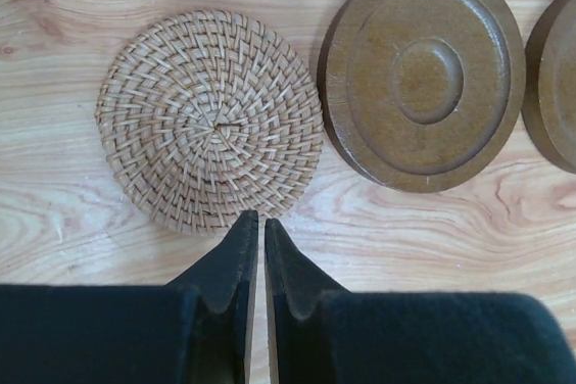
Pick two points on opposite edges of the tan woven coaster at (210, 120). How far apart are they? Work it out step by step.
Physical span ~ 9.8 cm
Edges: (103, 149), (317, 91)
Span in pixels = sqrt((317 - 103)**2 + (149 - 91)**2) = 222 px
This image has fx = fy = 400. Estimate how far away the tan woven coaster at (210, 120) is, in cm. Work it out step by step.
Depth = focal length * physical span / span in pixels = 400 * 9.8 / 222 = 17.7 cm
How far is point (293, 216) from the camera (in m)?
0.195
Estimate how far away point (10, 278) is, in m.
0.169
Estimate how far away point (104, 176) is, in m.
0.172
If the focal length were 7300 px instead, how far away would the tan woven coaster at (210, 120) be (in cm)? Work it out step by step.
Depth = focal length * physical span / span in pixels = 7300 * 9.8 / 222 = 322.3 cm
